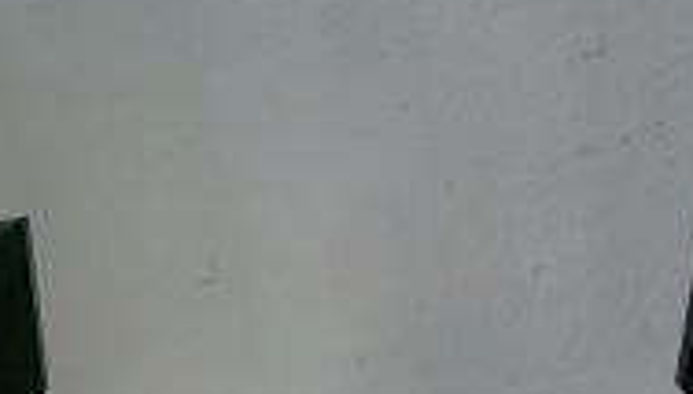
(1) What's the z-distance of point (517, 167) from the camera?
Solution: about 9.4 inches
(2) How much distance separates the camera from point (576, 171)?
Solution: about 9.4 inches
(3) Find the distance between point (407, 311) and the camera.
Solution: about 9.8 inches
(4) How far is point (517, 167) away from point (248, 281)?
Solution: about 3.4 inches
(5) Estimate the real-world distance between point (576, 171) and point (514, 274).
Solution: about 1.4 inches
